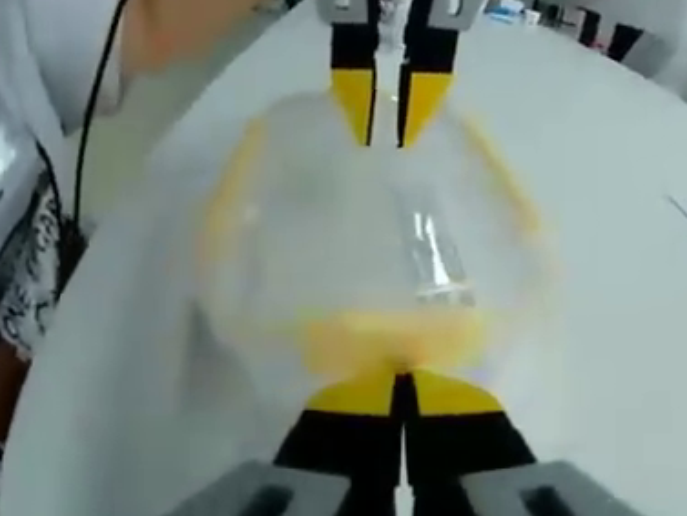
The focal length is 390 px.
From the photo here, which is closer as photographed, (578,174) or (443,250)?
(443,250)

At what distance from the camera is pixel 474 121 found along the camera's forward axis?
42.0 centimetres

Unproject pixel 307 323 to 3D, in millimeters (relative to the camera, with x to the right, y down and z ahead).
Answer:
(-21, 37, 213)

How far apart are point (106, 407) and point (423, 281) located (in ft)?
0.661

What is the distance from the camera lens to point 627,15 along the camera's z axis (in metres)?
2.071

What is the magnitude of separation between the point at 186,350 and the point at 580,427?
0.209 meters

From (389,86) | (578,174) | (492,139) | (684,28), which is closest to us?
(578,174)

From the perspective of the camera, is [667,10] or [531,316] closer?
[531,316]

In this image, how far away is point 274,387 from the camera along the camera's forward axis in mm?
182

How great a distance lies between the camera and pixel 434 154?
354 mm

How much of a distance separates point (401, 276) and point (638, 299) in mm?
173

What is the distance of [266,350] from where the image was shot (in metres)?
0.197

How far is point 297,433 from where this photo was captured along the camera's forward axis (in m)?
0.079

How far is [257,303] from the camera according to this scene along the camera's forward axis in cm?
22.1

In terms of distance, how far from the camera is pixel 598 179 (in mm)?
333

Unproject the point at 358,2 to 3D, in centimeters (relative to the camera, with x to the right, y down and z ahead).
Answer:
(0.3, -10.9, 13.8)

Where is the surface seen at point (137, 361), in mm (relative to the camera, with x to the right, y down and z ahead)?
(-115, 60, 186)

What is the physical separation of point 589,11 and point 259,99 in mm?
3966

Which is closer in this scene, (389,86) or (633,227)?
(633,227)

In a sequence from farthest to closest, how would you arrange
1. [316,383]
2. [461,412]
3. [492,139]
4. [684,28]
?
[684,28] → [492,139] → [316,383] → [461,412]

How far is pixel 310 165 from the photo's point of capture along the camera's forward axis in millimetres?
335

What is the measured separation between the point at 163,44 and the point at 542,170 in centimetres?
37.5

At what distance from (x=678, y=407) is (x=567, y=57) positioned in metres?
1.069
